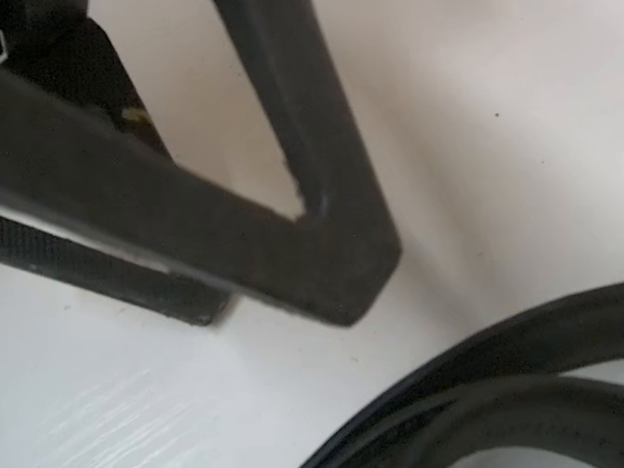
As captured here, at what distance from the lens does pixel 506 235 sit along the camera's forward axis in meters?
0.162

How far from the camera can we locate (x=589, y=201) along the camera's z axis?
16.2 centimetres

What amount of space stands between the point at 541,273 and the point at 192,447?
104 mm

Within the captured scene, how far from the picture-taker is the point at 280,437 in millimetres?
145

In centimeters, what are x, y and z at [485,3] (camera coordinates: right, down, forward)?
(7.0, -8.5, 22.7)

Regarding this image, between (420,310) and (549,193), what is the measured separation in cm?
5.3

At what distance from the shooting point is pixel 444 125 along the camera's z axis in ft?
0.634

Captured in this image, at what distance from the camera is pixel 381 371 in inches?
5.82

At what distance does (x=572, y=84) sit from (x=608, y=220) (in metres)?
0.055

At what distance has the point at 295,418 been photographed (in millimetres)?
147

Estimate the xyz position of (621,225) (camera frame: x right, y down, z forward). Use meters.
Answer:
(0.088, -0.002, 0.154)

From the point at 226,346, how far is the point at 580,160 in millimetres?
119

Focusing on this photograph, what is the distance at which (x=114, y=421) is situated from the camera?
161 mm

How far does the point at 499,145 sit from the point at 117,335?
133 millimetres

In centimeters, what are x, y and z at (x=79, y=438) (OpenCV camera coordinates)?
(-6.4, 5.3, 16.1)

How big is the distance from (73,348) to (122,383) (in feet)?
0.077

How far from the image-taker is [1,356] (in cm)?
18.6

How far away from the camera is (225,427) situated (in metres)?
0.150
